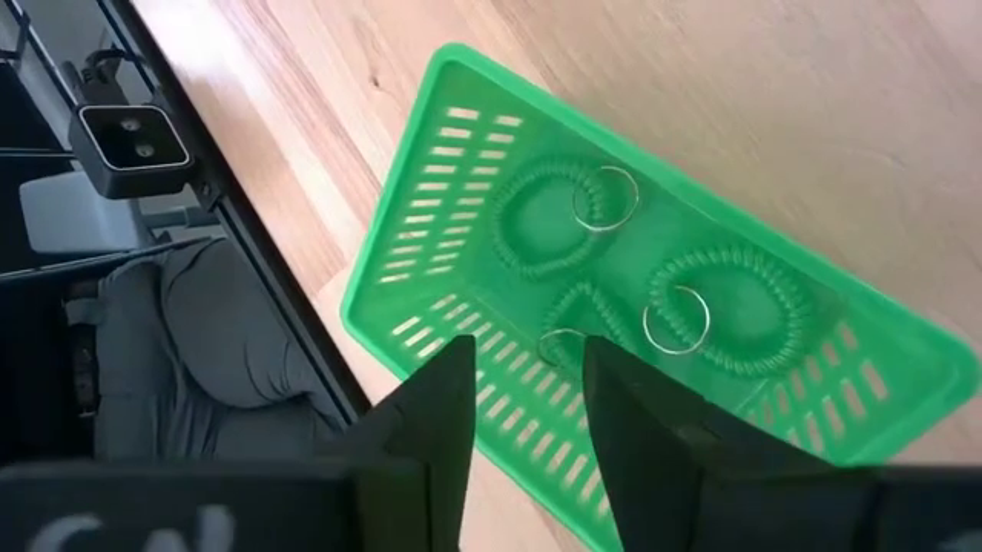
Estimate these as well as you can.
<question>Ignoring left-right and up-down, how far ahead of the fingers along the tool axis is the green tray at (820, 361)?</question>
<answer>3.6 cm.</answer>
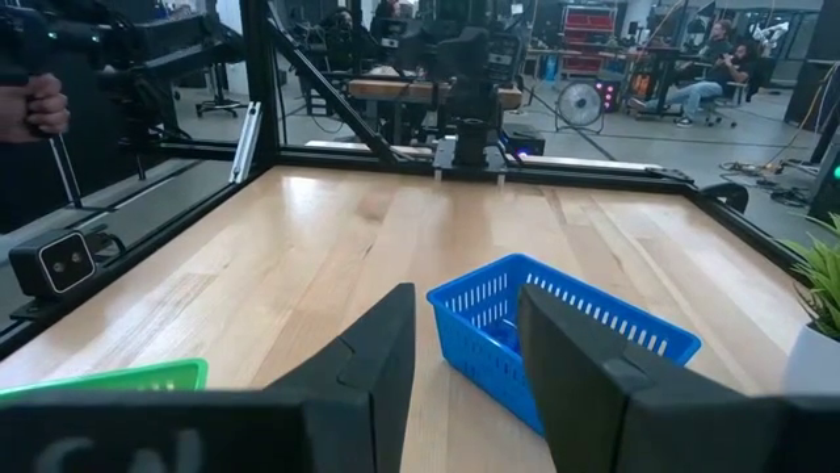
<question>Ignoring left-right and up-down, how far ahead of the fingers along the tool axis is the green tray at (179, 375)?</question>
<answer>8.7 cm.</answer>
